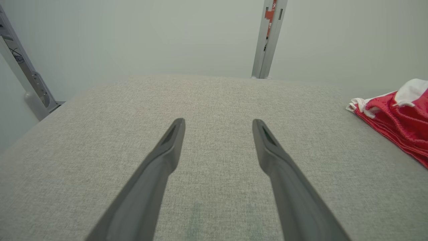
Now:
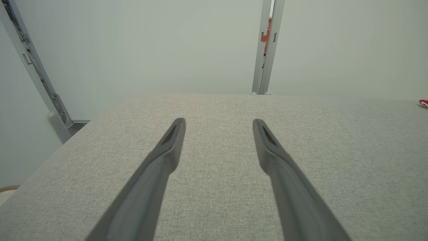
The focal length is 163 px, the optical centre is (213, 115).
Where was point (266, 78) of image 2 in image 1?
[268, 61]
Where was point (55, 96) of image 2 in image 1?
[35, 75]
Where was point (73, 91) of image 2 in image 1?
[55, 69]
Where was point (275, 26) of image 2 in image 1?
[282, 2]
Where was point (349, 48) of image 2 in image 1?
[361, 31]
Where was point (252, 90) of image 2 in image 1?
[252, 74]
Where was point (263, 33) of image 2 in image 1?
[268, 9]
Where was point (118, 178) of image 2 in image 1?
[81, 180]
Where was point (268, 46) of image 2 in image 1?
[272, 25]
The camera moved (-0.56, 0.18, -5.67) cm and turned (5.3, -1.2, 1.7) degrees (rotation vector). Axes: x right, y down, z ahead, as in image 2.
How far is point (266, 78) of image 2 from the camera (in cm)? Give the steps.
Same point in image 1: (268, 61)
Lens distortion: small
Without the rotation = (268, 61) rotated by (-5.3, 1.2, -1.7) degrees = (269, 75)
Shift in x = 269 - 266 = 3 px, too small to triangulate
Depth ~ 75.6 cm
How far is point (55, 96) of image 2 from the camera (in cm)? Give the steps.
Same point in image 1: (35, 75)
Lens distortion: too large to triangulate
Depth ~ 79.9 cm
